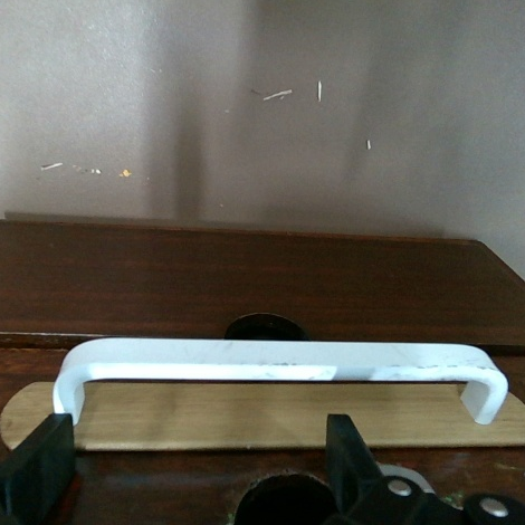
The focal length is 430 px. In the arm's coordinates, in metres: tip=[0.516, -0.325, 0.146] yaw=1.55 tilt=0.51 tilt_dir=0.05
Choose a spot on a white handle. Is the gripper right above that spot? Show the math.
White handle: at (280, 361)
Spot straight below the gripper: (199, 425)
Error right in the image ≈ 0.029 m
Error up in the image ≈ 0.033 m
Image right, in the arm's axes = (cos(yaw), sin(yaw)) = (cos(1.55), sin(1.55)) = (0.021, 1.000)
Image up, in the arm's axes = (-sin(yaw), cos(yaw)) = (-1.000, 0.021)
Move = error right × image right + error up × image up = 0.029 × (0.021, 1.000) + 0.033 × (-1.000, 0.021) = (-0.032, 0.030) m
Target = tip + move = (0.516, -0.325) + (-0.032, 0.030) = (0.484, -0.295) m
Length of the move = √((-0.032)² + 0.030²) = 0.044 m
Lined up (within 0.02 m)? 0.044 ≥ 0.02, so no
